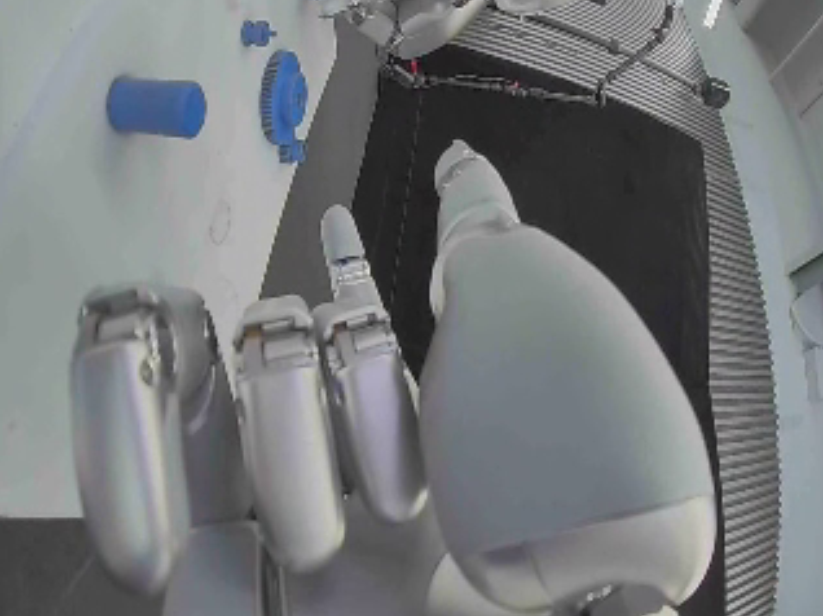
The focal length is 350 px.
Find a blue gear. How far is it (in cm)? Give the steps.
Location: (285, 91)
Edge pixels: (283, 50), (283, 161)
Apparent size = 161 − 50 = 111 px
Physical size ≈ 7.6 cm
Distance = focal length × physical size ÷ apparent size = 350 × 7.6 ÷ 111 = 24.0 cm
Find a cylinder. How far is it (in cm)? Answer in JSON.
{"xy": [164, 115], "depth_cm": 8.6}
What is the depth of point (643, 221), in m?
1.114
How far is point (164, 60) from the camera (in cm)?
11.8
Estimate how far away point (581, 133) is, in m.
1.148
